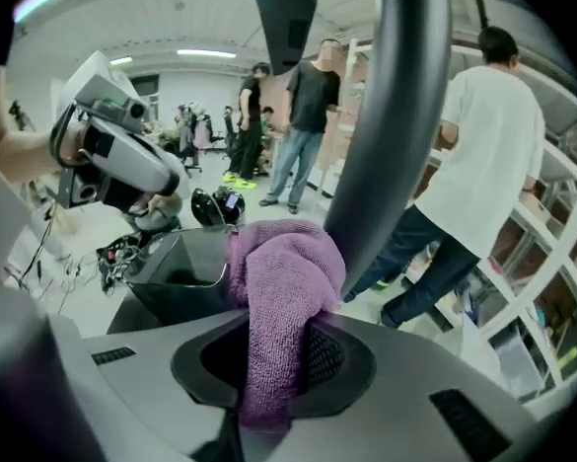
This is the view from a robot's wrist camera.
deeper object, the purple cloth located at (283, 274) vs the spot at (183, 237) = The spot at (183, 237).
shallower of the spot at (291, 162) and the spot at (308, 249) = The spot at (308, 249).
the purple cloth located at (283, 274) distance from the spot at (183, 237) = 12cm.
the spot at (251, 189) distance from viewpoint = 212cm.
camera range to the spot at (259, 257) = 8cm.
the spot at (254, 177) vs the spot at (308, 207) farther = The spot at (254, 177).
